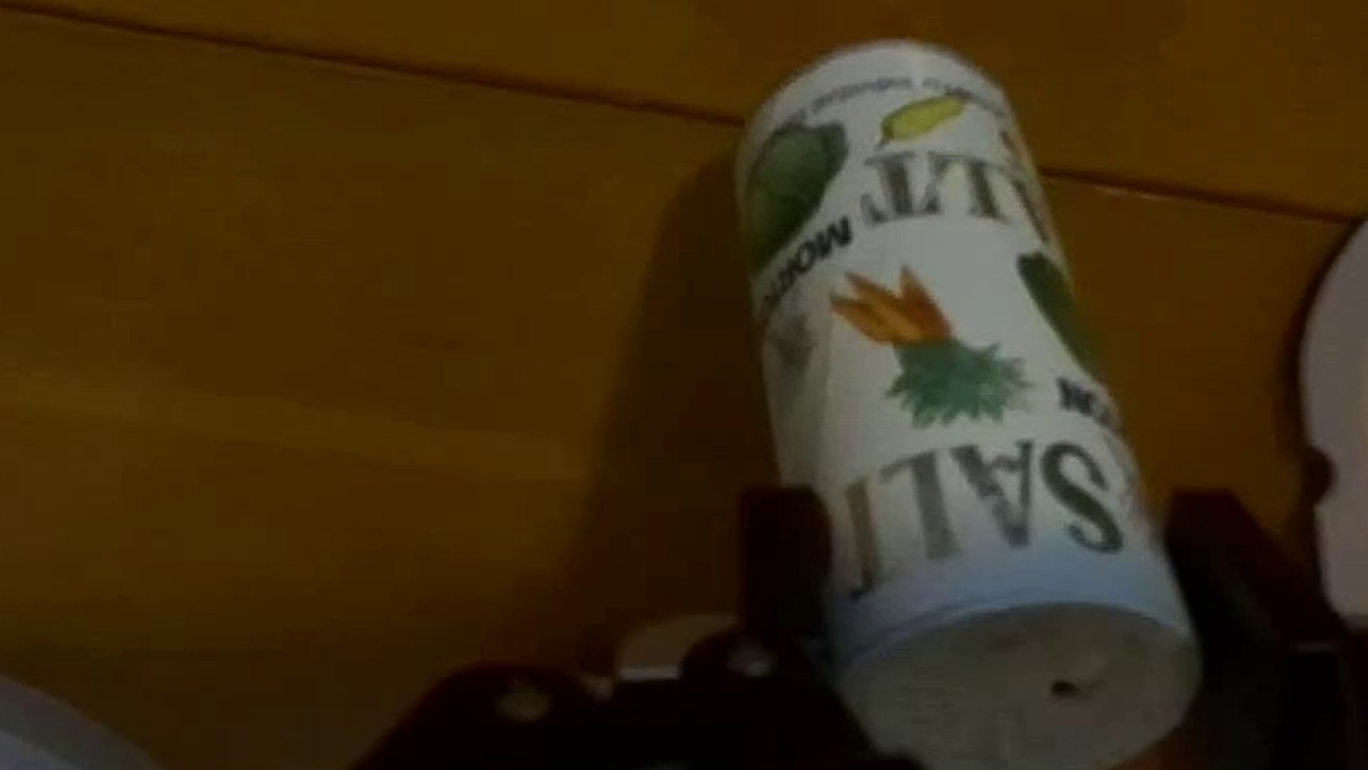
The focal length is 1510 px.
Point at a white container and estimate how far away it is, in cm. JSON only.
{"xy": [1010, 624], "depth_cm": 14.9}
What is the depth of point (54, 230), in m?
0.26
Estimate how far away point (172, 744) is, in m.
0.34
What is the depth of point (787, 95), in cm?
20.6
